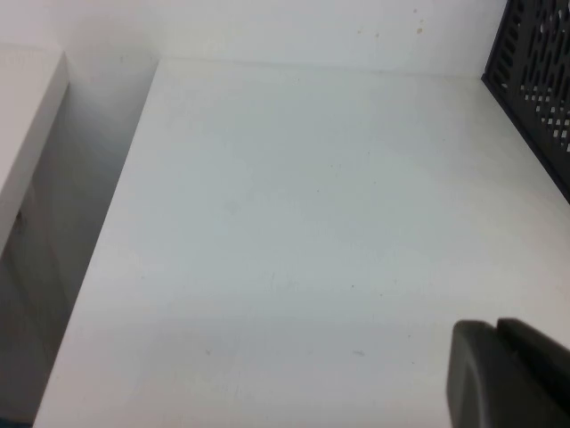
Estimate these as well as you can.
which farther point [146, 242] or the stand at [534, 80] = the stand at [534, 80]
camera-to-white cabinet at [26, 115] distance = 46.4 cm
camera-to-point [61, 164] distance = 63.7 cm
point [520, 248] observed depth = 38.2 cm
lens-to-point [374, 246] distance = 37.2 cm
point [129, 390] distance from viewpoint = 27.8 cm
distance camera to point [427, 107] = 52.7 cm
